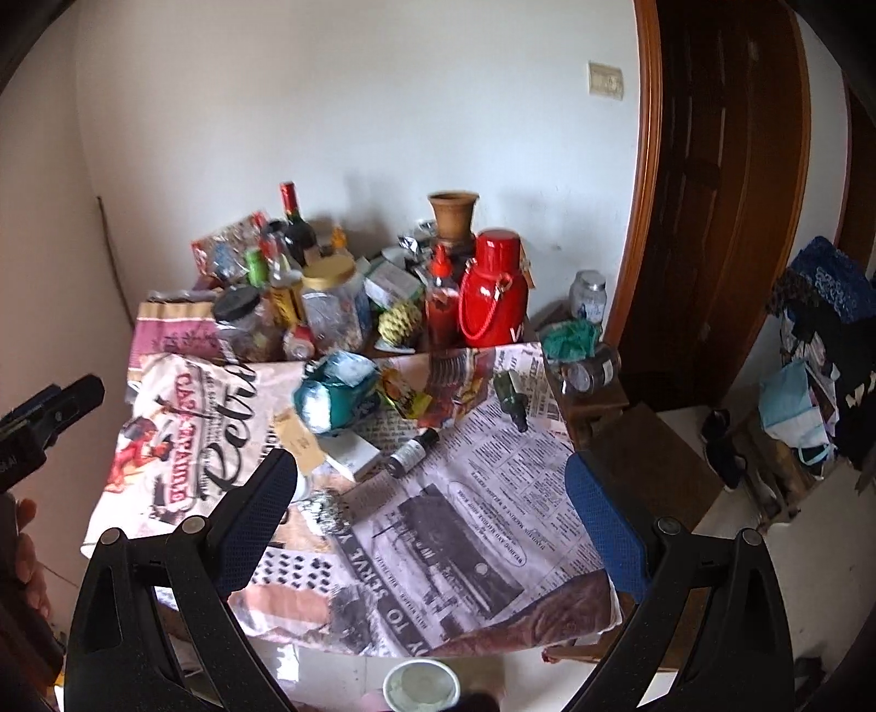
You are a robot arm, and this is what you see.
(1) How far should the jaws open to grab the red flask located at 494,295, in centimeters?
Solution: Looks like 10.1 centimeters.
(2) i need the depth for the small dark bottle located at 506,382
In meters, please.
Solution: Its depth is about 0.460 meters.
